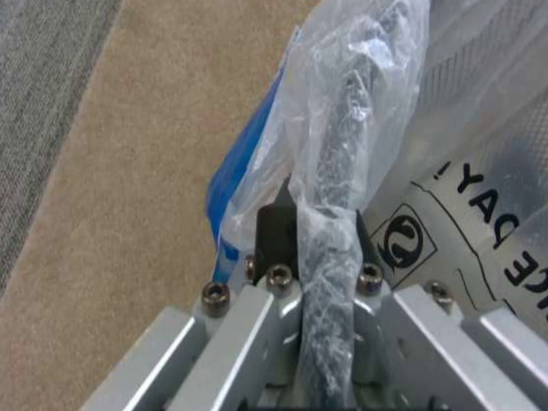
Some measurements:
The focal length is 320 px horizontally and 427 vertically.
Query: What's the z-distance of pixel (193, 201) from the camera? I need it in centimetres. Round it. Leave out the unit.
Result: 42
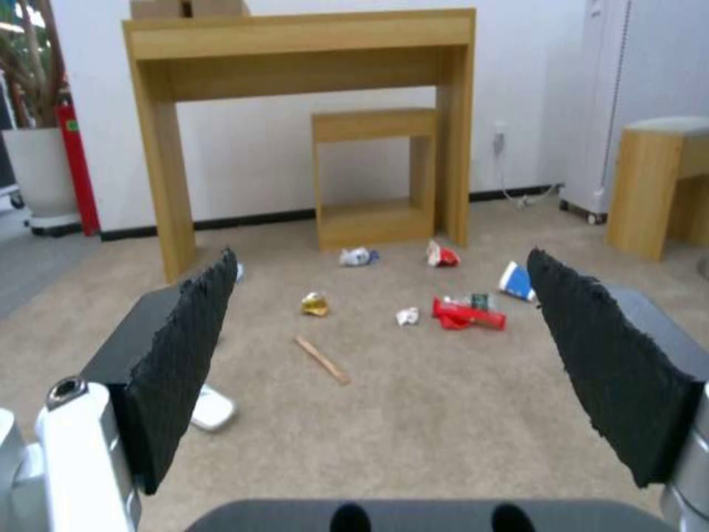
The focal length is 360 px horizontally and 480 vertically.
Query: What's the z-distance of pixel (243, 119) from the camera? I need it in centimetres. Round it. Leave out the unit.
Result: 198
